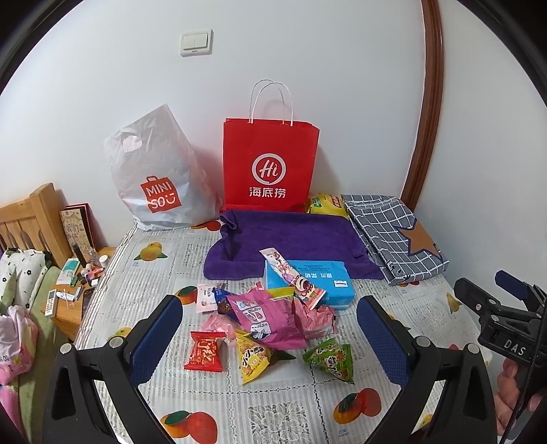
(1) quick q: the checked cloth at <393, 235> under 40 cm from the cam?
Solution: No
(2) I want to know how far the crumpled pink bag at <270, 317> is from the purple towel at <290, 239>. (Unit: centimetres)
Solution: 30.0 cm
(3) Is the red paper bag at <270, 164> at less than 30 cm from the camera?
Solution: No
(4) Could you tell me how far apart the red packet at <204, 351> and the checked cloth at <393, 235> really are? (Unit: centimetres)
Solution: 56.8 cm
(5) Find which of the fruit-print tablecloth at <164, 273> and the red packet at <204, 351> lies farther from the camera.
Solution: The fruit-print tablecloth
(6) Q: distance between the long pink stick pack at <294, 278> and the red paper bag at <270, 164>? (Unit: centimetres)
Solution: 30.3 cm
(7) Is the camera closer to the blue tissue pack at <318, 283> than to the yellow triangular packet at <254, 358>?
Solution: No
